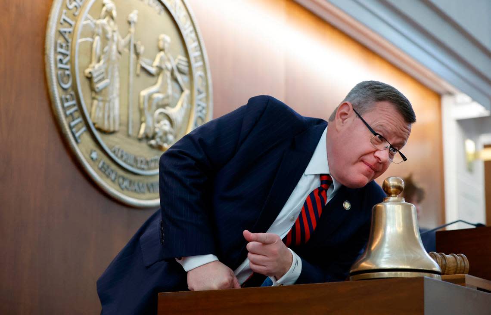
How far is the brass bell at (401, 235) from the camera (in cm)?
278.0
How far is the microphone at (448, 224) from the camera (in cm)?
366.4
